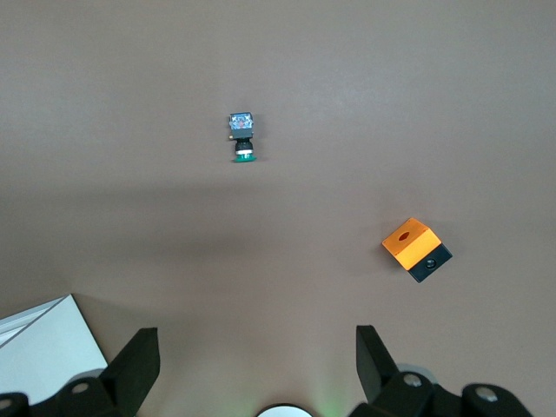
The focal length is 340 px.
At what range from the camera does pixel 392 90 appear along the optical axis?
552 millimetres

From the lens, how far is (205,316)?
2.114 ft

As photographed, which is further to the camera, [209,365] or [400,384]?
[209,365]

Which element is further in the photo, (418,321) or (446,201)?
(418,321)

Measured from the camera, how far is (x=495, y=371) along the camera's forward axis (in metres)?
0.674

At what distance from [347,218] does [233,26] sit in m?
0.369

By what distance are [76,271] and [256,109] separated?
1.465ft

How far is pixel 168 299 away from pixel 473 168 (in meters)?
0.601

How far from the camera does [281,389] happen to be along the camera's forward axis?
2.240ft

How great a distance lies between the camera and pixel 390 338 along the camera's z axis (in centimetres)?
65.7

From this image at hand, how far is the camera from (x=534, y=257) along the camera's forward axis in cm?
61.8

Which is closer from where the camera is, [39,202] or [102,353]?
[39,202]

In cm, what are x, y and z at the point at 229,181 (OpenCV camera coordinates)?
(-8.8, -5.0, 58.6)

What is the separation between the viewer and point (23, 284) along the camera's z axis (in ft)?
2.056

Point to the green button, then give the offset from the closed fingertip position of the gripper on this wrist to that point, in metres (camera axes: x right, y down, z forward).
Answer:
[241, 136], offset (-0.051, -0.178, 0.380)

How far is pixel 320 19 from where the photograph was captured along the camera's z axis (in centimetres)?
52.7

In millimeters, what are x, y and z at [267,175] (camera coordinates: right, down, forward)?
(-23, -60, 583)

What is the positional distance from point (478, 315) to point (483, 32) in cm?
50.5
